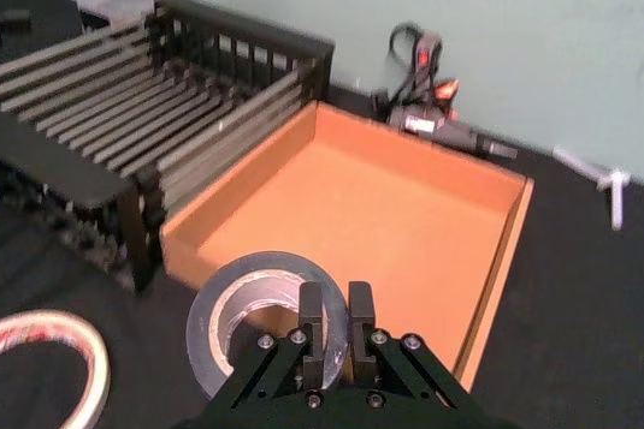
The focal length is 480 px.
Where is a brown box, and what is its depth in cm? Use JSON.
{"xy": [400, 213], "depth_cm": 38.5}
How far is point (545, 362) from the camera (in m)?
0.288
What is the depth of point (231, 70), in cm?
49.2
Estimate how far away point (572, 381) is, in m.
0.278
